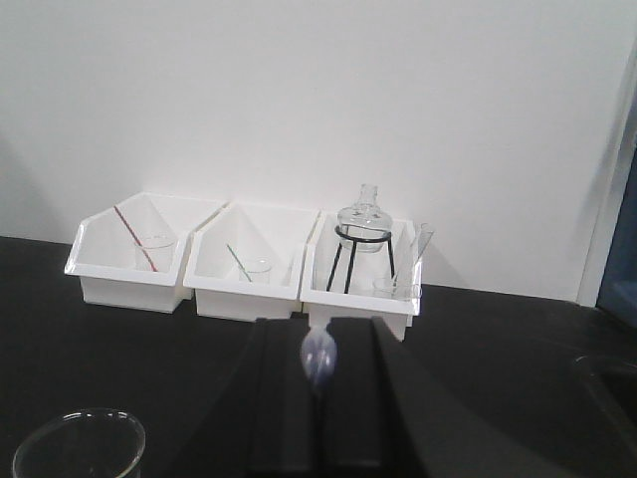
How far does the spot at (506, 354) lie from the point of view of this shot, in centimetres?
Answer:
I'd estimate 64.0 cm.
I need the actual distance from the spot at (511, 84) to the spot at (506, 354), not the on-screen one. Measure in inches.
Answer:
The distance is about 15.6 in.
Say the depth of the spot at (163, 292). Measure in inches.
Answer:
The camera is 26.0 in from the spot at (163, 292).
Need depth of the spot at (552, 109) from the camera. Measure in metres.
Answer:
0.749 m, roughly.
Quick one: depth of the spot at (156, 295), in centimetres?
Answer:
The depth is 66.6 cm.
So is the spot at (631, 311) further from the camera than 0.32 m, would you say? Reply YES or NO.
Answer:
YES
